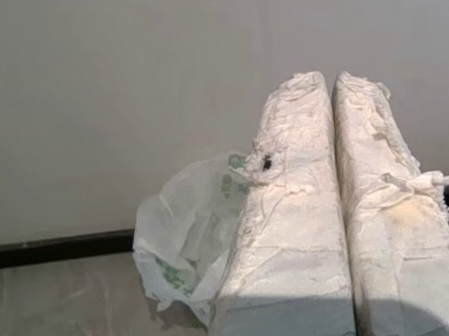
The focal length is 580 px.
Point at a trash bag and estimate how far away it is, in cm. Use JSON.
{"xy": [187, 217], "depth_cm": 81.5}
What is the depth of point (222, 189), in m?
0.846
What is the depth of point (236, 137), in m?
0.863
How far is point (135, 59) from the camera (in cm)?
75.1
